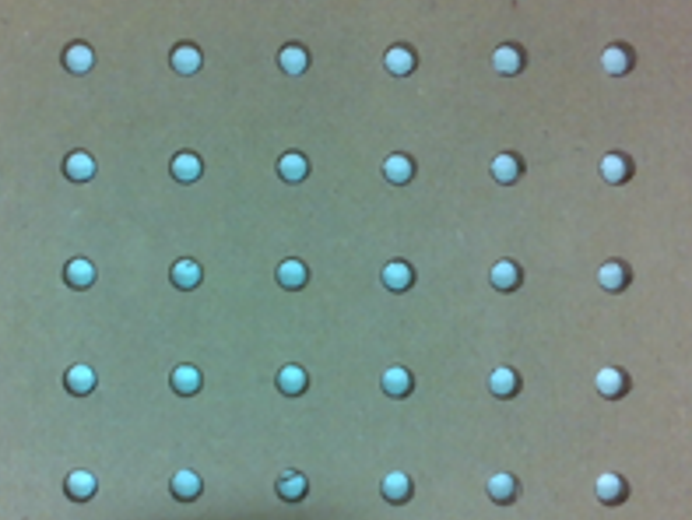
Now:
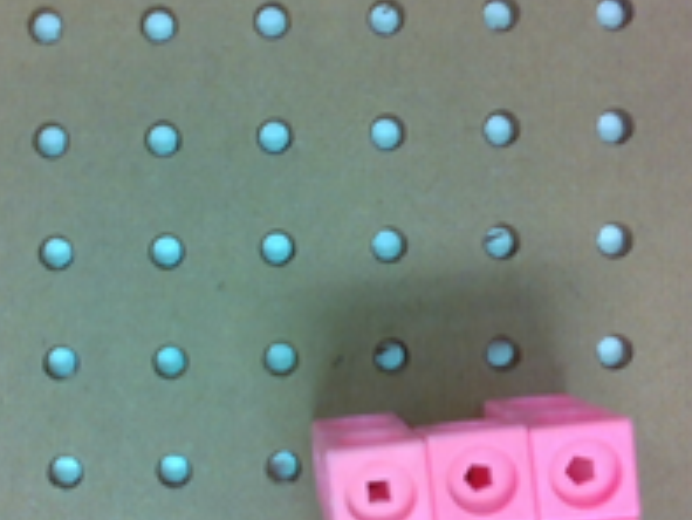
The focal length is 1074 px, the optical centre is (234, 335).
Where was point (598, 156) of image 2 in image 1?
[383, 408]
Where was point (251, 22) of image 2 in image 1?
[59, 274]
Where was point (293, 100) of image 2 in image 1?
[98, 346]
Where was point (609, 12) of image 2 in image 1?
[395, 274]
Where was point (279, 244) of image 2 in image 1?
[83, 480]
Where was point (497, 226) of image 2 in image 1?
[289, 469]
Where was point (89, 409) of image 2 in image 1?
out of view
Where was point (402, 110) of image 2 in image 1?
[200, 360]
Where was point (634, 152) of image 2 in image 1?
[415, 406]
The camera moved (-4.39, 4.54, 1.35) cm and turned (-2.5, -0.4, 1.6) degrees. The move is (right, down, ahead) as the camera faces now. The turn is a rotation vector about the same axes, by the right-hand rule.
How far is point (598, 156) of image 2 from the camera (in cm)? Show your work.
Match in image 1: (383, 408)
Lens distortion: small
Without the rotation = (383, 408) rotated by (2.5, 0.4, -1.6) degrees = (392, 357)
Shift in x = 392 − 598 = -206 px
Pixels from centre = 392 − 234 = 158 px
Depth = (focal length × move right − pixels from centre × move ahead) ÷ shift = (1074 × (-4.39) − 158 × 1.35) ÷ (-206) = (-4714.86 − 213.3) ÷ (-206) = -4928.16 ÷ (-206) = 23.9 cm
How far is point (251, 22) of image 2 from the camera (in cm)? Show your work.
Match in image 1: (59, 274)
Lens distortion: small
Without the rotation = (59, 274) rotated by (2.5, 0.4, -1.6) degrees = (64, 232)
Shift in y = 232 − 22 = 210 px
Pixels from centre = 232 − 335 = -103 px
Depth = (focal length × move down − pixels from centre × move ahead) ÷ shift = (1074 × 4.54 − (-103) × 1.35) ÷ 210 = (4875.96 − (-139.05)) ÷ 210 = 5015.01 ÷ 210 = 23.9 cm
